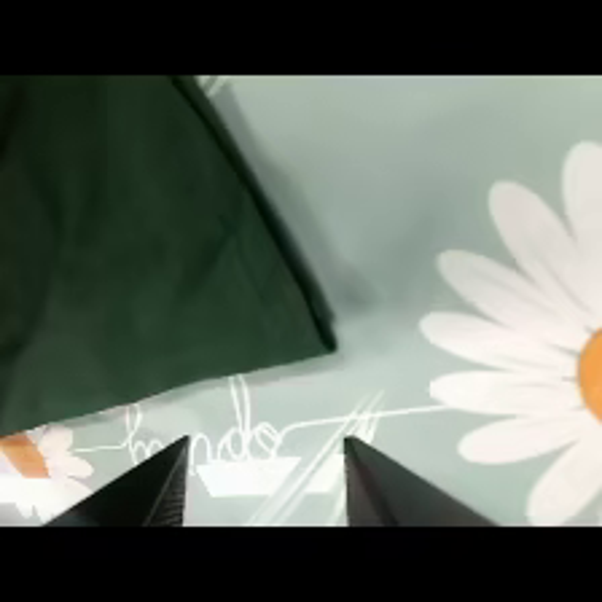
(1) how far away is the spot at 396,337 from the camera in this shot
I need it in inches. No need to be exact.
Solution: ~8 inches
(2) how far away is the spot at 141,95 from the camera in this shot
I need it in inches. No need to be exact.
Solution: ~8 inches
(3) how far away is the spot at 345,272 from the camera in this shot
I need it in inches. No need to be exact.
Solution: ~8 inches
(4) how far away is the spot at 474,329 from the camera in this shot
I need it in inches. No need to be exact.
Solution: ~7 inches
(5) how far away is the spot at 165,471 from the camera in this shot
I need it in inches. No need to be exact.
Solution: ~6 inches
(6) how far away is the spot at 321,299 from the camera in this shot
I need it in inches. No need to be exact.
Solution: ~8 inches
